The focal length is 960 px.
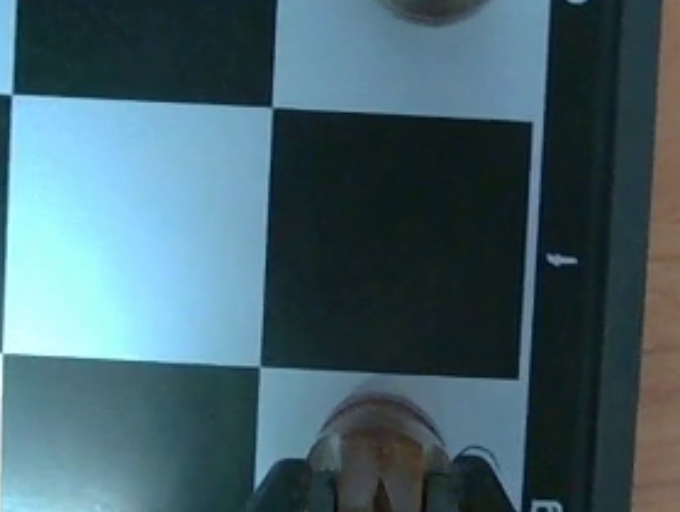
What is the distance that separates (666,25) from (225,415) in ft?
0.26

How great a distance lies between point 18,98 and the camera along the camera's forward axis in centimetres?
11.6

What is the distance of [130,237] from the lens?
11.7cm

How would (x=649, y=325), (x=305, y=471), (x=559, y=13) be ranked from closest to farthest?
(x=305, y=471) < (x=559, y=13) < (x=649, y=325)

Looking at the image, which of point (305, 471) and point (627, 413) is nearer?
point (305, 471)

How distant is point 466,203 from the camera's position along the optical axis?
0.379 feet

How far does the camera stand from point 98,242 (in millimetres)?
117

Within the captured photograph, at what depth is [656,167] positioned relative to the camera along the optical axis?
0.13 m

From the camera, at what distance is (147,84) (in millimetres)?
115

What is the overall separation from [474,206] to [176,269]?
0.121 feet

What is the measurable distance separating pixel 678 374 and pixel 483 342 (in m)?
0.04

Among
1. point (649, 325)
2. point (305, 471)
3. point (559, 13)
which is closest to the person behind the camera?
point (305, 471)

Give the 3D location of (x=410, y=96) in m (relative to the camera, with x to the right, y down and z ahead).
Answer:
(0.009, -0.019, 0.114)

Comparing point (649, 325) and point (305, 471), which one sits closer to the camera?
point (305, 471)

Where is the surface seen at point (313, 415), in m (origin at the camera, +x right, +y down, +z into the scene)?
(-0.003, 0.019, 0.119)

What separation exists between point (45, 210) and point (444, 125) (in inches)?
1.95

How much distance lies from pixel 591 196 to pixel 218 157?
0.05m

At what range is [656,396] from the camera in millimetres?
135

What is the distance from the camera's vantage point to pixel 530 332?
117mm

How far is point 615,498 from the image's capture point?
0.393 ft

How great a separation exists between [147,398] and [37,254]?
2.2cm

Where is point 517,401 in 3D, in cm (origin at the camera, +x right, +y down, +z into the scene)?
(2.2, 1.8, 11.8)

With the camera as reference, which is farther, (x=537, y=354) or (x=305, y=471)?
(x=537, y=354)
